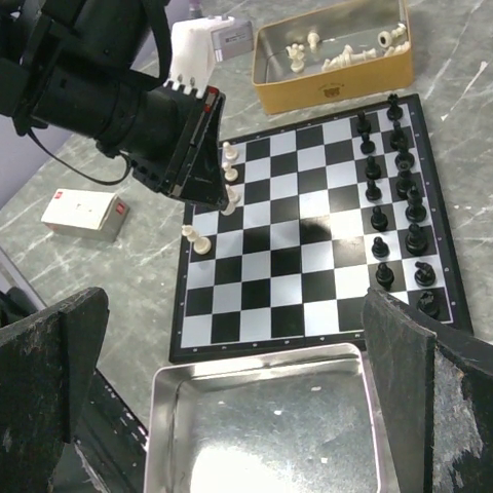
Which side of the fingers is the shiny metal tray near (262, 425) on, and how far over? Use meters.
Right: 0.016 meters.
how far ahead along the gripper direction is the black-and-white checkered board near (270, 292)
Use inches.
6.7 inches.
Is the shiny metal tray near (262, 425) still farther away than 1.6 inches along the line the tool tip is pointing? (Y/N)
Y.
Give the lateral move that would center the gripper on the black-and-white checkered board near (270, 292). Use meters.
Right: 0.025 meters.
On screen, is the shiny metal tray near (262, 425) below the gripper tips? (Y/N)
Y.
